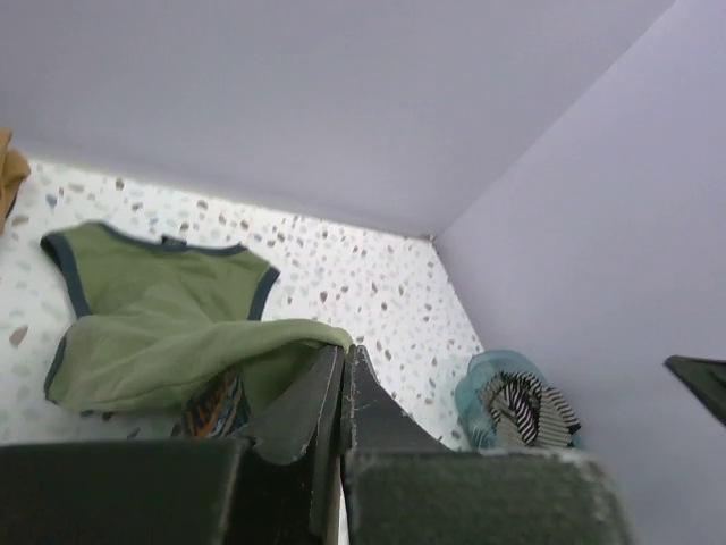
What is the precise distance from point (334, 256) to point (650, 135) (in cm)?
63.9

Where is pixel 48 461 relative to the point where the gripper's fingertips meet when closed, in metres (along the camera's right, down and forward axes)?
(-0.015, -0.011, -0.116)

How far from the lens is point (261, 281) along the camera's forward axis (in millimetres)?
725

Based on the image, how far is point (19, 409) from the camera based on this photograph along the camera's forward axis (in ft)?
1.44

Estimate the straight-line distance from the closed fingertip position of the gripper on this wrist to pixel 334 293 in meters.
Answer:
0.67

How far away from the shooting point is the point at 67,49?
0.55m

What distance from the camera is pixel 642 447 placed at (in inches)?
30.55

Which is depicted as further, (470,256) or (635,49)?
(470,256)

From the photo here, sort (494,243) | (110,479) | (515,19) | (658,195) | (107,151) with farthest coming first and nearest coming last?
(494,243)
(658,195)
(515,19)
(107,151)
(110,479)

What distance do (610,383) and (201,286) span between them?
29.47 inches

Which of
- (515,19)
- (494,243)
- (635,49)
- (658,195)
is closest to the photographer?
(515,19)

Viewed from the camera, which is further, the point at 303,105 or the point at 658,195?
the point at 658,195

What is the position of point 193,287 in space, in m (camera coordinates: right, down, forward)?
(-0.256, 0.017, 0.638)

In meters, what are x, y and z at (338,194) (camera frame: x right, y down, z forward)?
(-0.067, -0.171, 0.932)

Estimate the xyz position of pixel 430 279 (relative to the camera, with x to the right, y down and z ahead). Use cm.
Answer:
(14.0, 0.9, 103.4)

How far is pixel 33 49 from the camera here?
0.54 meters

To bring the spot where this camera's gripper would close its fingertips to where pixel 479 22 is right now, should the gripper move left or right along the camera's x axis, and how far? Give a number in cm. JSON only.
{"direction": "right", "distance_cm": 18.3}

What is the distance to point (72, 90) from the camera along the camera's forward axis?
0.59 m

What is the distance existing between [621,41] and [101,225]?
95.7 centimetres

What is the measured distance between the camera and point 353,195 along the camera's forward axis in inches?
37.42

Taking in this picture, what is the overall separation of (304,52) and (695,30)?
0.70m

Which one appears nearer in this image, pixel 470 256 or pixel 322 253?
pixel 322 253

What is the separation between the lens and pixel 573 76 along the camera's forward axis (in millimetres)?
869

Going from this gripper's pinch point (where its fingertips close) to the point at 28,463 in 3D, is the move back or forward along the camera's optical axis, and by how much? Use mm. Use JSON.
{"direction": "back", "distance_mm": 116}

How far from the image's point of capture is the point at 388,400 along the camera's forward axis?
9.4 cm

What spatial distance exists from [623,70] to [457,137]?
347 mm

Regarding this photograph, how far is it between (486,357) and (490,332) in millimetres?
205
